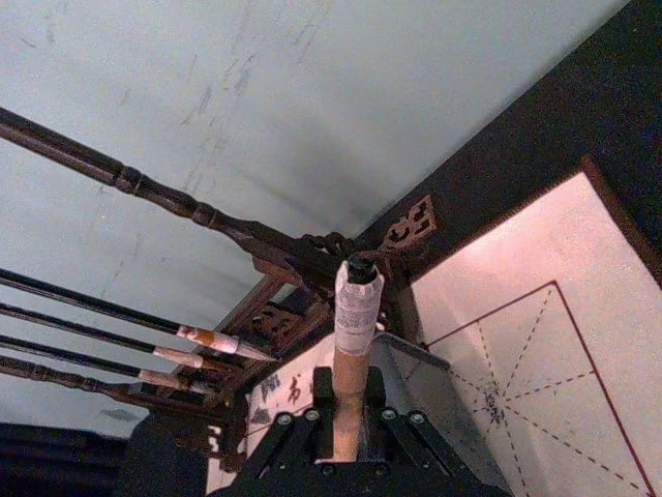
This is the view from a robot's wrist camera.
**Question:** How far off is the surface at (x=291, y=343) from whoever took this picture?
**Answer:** 0.313 m

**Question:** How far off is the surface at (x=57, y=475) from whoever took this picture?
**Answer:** 0.834 m

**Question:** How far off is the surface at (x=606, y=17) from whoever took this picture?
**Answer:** 0.255 m

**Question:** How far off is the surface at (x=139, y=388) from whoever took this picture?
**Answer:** 0.378 m

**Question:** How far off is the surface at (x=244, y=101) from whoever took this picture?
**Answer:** 0.296 m

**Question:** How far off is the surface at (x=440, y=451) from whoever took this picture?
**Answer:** 0.130 m

